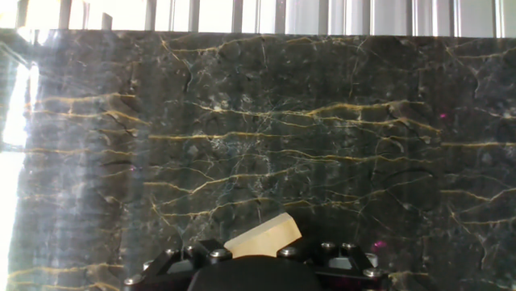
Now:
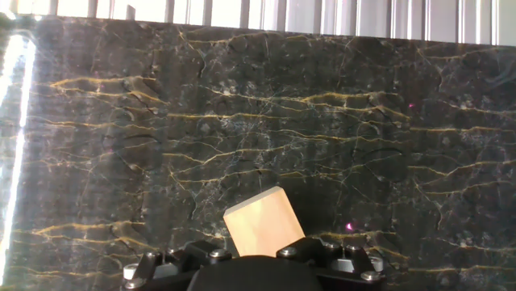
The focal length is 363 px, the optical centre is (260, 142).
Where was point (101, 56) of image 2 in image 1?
[74, 73]
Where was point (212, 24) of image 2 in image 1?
[199, 30]
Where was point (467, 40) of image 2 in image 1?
[508, 35]
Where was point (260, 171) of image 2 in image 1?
[258, 201]
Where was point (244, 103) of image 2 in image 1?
[238, 119]
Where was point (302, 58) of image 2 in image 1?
[306, 64]
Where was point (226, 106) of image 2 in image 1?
[217, 124]
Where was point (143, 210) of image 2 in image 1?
[122, 250]
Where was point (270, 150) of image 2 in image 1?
[270, 175]
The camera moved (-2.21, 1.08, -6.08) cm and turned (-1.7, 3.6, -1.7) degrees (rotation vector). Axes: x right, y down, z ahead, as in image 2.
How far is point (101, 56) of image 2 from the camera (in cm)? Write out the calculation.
Match in image 1: (74, 73)
Lens distortion: small
Corrected for the turn = (74, 73) rotated by (1.7, -3.6, 1.7) degrees = (45, 53)
Disparity in x = 45 − 101 = -56 px
Pixels from centre = 45 − 260 = -215 px
Depth = (focal length × move right − pixels from centre × move ahead) / disparity = (363 × (-2.21) − (-215) × (-6.08)) / (-56) = (-802.23 − 1307.2) / (-56) = -2109.43 / (-56) = 37.7 cm
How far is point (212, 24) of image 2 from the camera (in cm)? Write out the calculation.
Match in image 1: (199, 30)
Lens distortion: small
Corrected for the turn = (199, 30) rotated by (1.7, -3.6, 1.7) degrees = (178, 14)
Disparity in x = 178 − 212 = -34 px
Pixels from centre = 178 − 260 = -82 px
Depth = (focal length × move right − pixels from centre × move ahead) / disparity = (363 × (-2.21) − (-82) × (-6.08)) / (-34) = (-802.23 − 498.56) / (-34) = -1300.79 / (-34) = 38.3 cm
